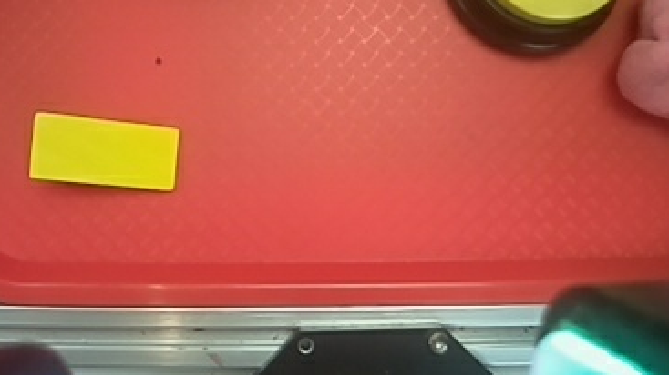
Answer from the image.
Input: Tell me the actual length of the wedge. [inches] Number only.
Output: 2.5
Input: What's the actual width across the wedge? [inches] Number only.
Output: 1.2
